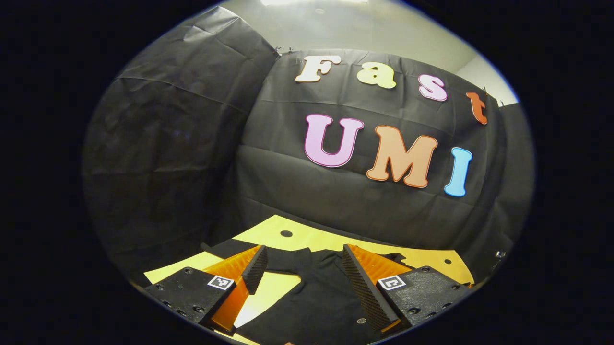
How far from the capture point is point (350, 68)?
69.0 centimetres

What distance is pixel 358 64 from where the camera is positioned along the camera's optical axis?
0.666m

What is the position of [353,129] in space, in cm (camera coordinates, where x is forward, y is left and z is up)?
(71.8, -23.5, 26.0)

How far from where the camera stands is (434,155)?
54.8 cm

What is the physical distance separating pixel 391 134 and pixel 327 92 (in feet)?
1.496

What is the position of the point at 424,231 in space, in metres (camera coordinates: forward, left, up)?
(0.579, -0.633, -0.349)

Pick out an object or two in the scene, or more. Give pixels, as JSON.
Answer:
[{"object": "shirt", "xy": [312, 302]}]

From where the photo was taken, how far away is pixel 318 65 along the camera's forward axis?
778 mm

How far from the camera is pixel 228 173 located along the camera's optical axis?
84.0 centimetres

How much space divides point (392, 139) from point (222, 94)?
90.0 centimetres

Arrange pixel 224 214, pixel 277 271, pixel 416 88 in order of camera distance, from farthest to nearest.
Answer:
pixel 224 214, pixel 416 88, pixel 277 271

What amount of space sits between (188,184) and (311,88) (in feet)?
2.984

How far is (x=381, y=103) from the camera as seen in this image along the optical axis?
64.7cm

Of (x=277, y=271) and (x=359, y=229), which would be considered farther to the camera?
(x=359, y=229)

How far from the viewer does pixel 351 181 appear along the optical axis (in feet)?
2.396

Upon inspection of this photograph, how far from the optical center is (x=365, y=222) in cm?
71.5

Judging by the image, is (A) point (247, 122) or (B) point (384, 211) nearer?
(B) point (384, 211)

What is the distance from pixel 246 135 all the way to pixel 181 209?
0.654 metres
